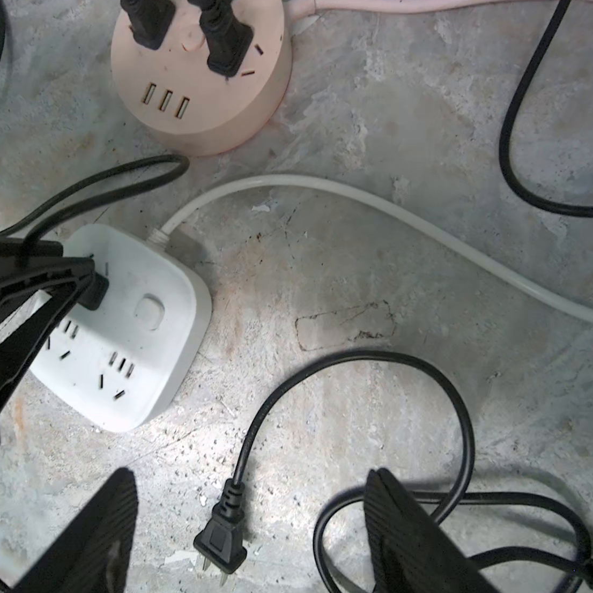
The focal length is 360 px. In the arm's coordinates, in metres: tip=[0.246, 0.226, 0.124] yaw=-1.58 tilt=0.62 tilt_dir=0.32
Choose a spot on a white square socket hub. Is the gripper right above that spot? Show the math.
White square socket hub: pixel (172, 335)
Going straight down, the gripper lands at: (293, 403)
Error right in the picture ≈ -0.063 m
Error up in the picture ≈ 0.036 m
Picture right, in the arm's axes = (cos(yaw), sin(yaw)) = (cos(-1.58), sin(-1.58)) = (-0.009, -1.000)
Picture up, in the arm's axes = (-sin(yaw), cos(yaw)) = (1.000, -0.009)
Move = error right × picture right + error up × picture up = -0.063 × (-0.009, -1.000) + 0.036 × (1.000, -0.009) = (0.037, 0.063) m
Goal = tip + move = (0.246, 0.226) + (0.037, 0.063) = (0.283, 0.289) m
Distance to move = √(0.037² + 0.063²) = 0.073 m
Lined up (within 0.02 m)? 0.073 ≥ 0.02, so no
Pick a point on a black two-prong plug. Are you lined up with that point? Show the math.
Black two-prong plug: pixel (93, 292)
Going straight down, the gripper lands at: (293, 403)
Error right in the picture ≈ -0.111 m
Error up in the picture ≈ 0.059 m
Picture right, in the arm's axes = (cos(yaw), sin(yaw)) = (cos(-1.58), sin(-1.58)) = (-0.009, -1.000)
Picture up, in the arm's axes = (-sin(yaw), cos(yaw)) = (1.000, -0.009)
Move = error right × picture right + error up × picture up = -0.111 × (-0.009, -1.000) + 0.059 × (1.000, -0.009) = (0.060, 0.110) m
Goal = tip + move = (0.246, 0.226) + (0.060, 0.110) = (0.306, 0.336) m
Distance to move = √(0.060² + 0.110²) = 0.125 m
Lined up (within 0.02 m)? 0.125 ≥ 0.02, so no
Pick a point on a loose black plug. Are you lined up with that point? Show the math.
Loose black plug: pixel (221, 547)
Going straight down, the gripper lands at: (293, 403)
Error right in the picture ≈ -0.038 m
Error up in the picture ≈ -0.070 m
Picture right, in the arm's axes = (cos(yaw), sin(yaw)) = (cos(-1.58), sin(-1.58)) = (-0.009, -1.000)
Picture up, in the arm's axes = (-sin(yaw), cos(yaw)) = (1.000, -0.009)
Move = error right × picture right + error up × picture up = -0.038 × (-0.009, -1.000) + (-0.070) × (1.000, -0.009) = (-0.070, 0.039) m
Goal = tip + move = (0.246, 0.226) + (-0.070, 0.039) = (0.176, 0.265) m
Distance to move = √((-0.070)² + 0.039²) = 0.080 m
Lined up (within 0.02 m)? 0.080 ≥ 0.02, so no
